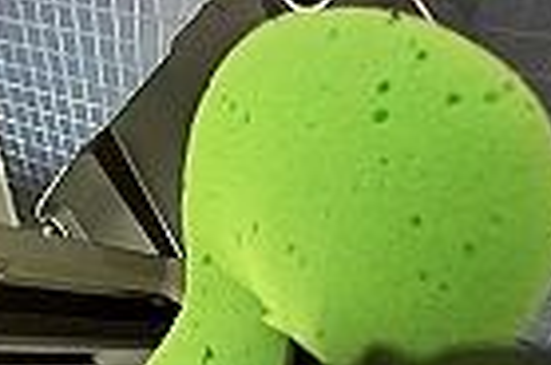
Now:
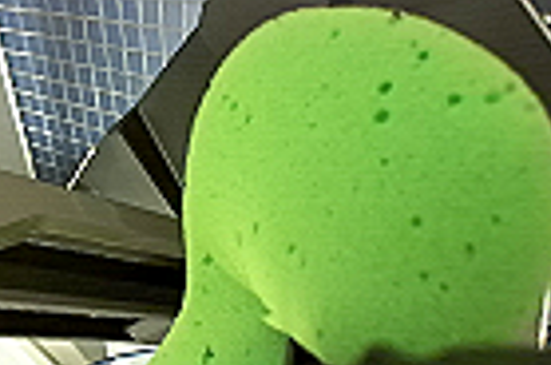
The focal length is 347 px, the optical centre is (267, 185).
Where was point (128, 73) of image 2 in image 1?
[104, 85]
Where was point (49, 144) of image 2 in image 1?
[22, 152]
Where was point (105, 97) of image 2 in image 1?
[81, 109]
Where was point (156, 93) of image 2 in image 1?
[130, 114]
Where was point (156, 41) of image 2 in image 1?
[133, 57]
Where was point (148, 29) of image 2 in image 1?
[124, 45]
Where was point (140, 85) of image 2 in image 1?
[116, 97]
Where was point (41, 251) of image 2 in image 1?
[8, 291]
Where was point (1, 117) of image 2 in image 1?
out of view
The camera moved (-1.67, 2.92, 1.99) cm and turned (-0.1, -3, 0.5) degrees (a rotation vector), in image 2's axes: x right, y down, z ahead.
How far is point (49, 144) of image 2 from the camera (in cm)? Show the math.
Match in image 1: (22, 152)
Lens distortion: small
Without the rotation = (22, 152) rotated by (0.1, 3, -0.5) degrees = (48, 155)
Disparity in y = 155 - 144 = 11 px
Pixels from centre = 155 - 185 = -30 px
Depth = (focal length * move down - pixels from centre * move ahead) / disparity = (347 * 2.92 - (-30) * 1.99) / 11 = (1013.24 - (-59.7)) / 11 = 1072.94 / 11 = 97.5 cm
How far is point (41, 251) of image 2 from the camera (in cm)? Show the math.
Match in image 1: (8, 291)
Lens distortion: small
Without the rotation = (8, 291) rotated by (0.1, 3, -0.5) degrees = (36, 289)
Disparity in y = 289 - 251 = 38 px
Pixels from centre = 289 - 185 = 104 px
Depth = (focal length * move down - pixels from centre * move ahead) / disparity = (347 * 2.92 - 104 * 1.99) / 38 = (1013.24 - 206.96) / 38 = 806.28 / 38 = 21.2 cm
